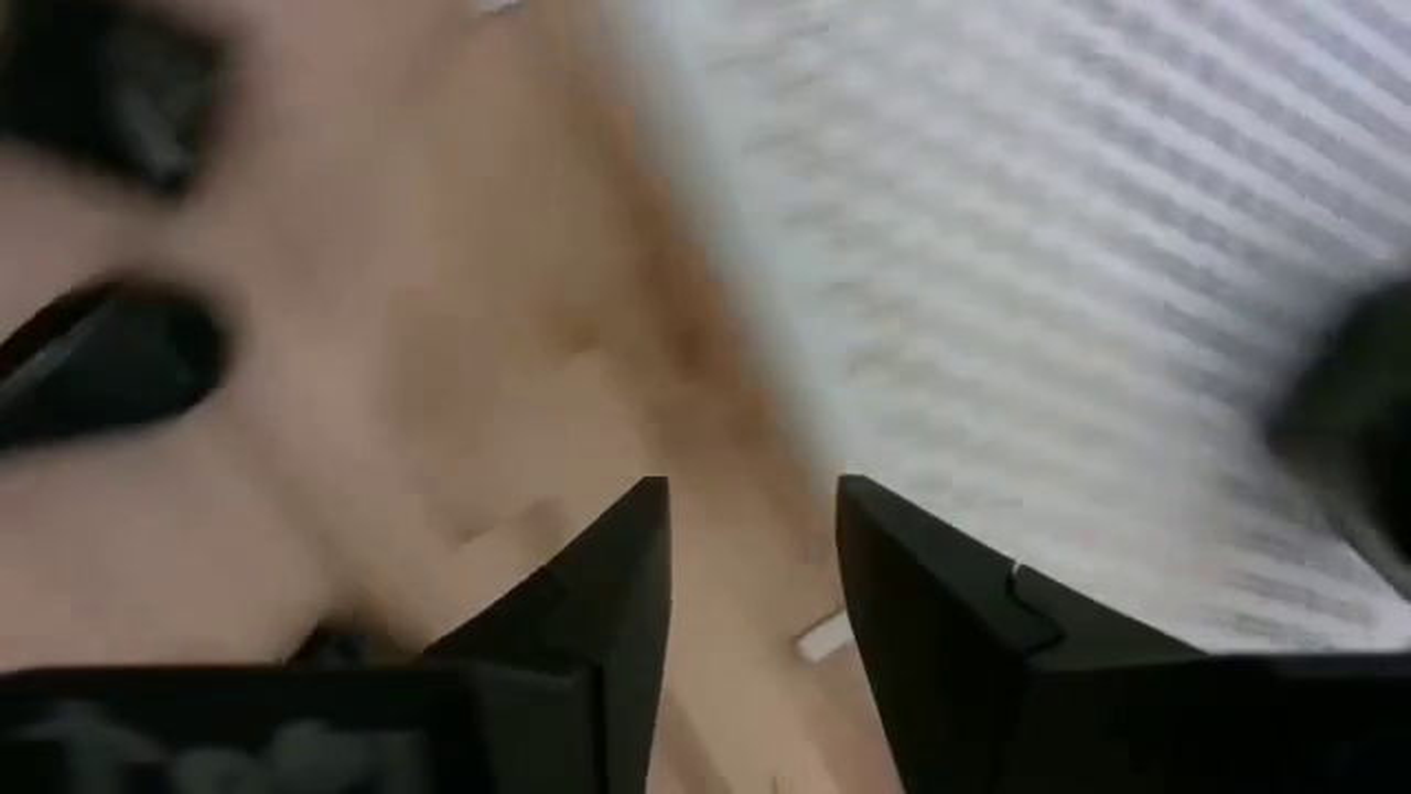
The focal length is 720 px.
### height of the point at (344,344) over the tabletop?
It's 0.0 cm up.

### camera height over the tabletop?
It's 28.8 cm up.

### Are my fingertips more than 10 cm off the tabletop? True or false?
True.

